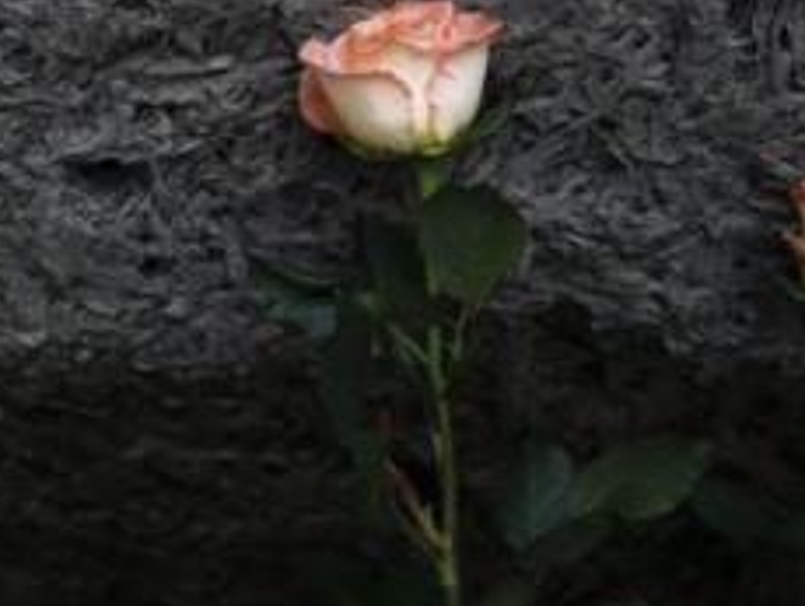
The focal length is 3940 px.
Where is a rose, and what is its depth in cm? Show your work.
Location: (400, 78)
Opposite edges: (302, 113), (502, 29)
Apparent size = √((502 - 302)² + (113 - 29)²) = 217 px
Physical size ≈ 6.4 cm
Distance = focal length × physical size / apparent size = 3940 × 6.4 / 217 = 116.2 cm
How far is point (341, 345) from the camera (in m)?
1.175
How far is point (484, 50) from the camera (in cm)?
117.8
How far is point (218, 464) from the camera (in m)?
1.260
